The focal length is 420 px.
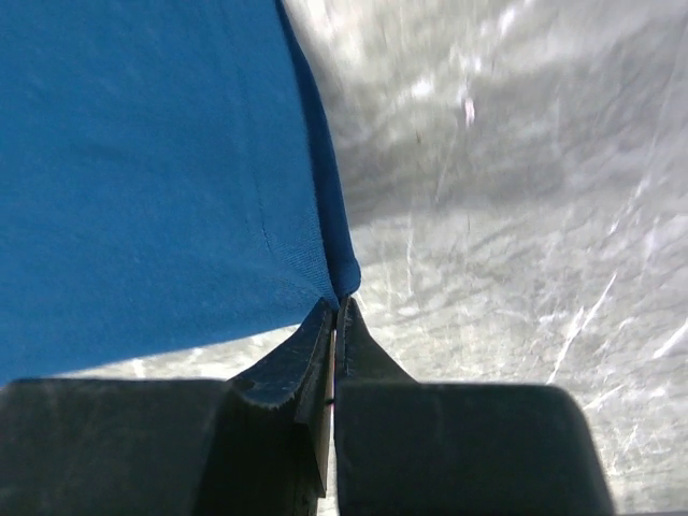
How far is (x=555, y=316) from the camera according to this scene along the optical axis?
0.202 metres

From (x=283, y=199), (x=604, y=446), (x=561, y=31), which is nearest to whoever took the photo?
(x=561, y=31)

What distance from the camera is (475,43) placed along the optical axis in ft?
0.484

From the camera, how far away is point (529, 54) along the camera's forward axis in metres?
0.148

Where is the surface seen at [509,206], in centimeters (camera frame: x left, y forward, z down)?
(-6.5, 17.6, -2.0)

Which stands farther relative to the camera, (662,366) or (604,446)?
(604,446)

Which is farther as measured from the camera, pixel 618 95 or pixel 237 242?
pixel 237 242

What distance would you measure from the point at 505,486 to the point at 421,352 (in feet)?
0.641

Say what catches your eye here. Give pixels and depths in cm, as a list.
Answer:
- cloth [151,172]: 18.1 cm

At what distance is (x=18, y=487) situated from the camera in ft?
0.096

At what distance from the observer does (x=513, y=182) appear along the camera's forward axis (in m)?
0.171

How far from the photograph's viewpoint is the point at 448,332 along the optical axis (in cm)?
21.2

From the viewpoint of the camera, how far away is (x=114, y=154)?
7.04 inches

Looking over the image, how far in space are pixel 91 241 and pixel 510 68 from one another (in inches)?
7.78

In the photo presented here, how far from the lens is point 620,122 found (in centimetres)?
15.6

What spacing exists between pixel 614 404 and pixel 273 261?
0.197 m

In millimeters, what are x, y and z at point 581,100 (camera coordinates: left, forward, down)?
(-84, 154, -57)
